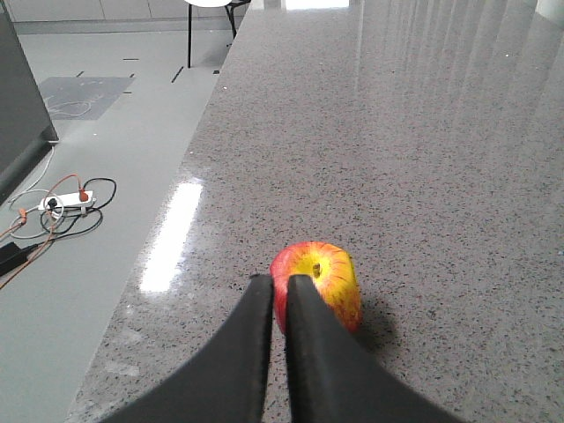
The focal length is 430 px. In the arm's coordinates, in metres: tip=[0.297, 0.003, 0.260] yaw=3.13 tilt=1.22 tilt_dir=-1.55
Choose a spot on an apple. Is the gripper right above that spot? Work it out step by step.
Apple: pixel (322, 260)
Where the gripper would land: (281, 306)
Error right in the picture ≈ 0.022 m
Error up in the picture ≈ 0.134 m
Picture right, in the arm's axes = (cos(yaw), sin(yaw)) = (cos(3.13), sin(3.13)) = (-1.000, 0.012)
Picture up, in the arm's axes = (-sin(yaw), cos(yaw)) = (-0.012, -1.000)
Move = error right * picture right + error up * picture up = 0.022 * (-1.000, 0.012) + 0.134 * (-0.012, -1.000) = (-0.024, -0.134) m
Goal = tip + move = (0.297, 0.003) + (-0.024, -0.134) = (0.273, -0.131) m
Distance to move = sqrt((-0.024)^2 + (-0.134)^2) = 0.136 m
Lined up (within 0.02 m)? 0.136 >= 0.02, so no
